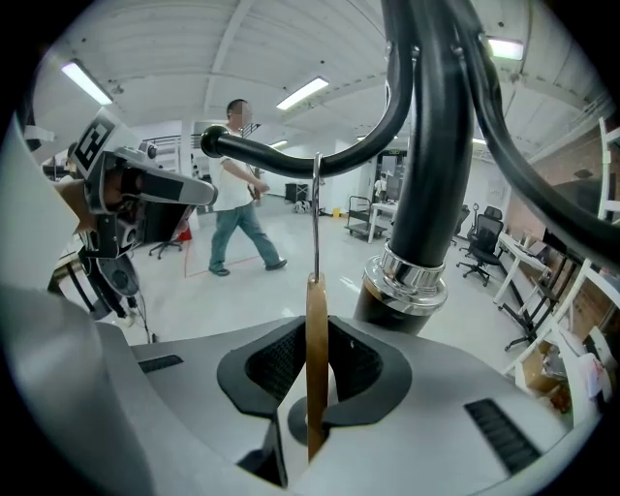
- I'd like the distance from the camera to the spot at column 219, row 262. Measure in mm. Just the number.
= 1546
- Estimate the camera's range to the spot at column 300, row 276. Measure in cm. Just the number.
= 168.9
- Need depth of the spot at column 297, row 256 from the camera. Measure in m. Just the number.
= 2.119
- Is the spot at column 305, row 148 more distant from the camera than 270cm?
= yes
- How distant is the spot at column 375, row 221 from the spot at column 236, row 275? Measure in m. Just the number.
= 2.326
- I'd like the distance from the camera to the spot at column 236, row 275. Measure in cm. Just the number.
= 159.5
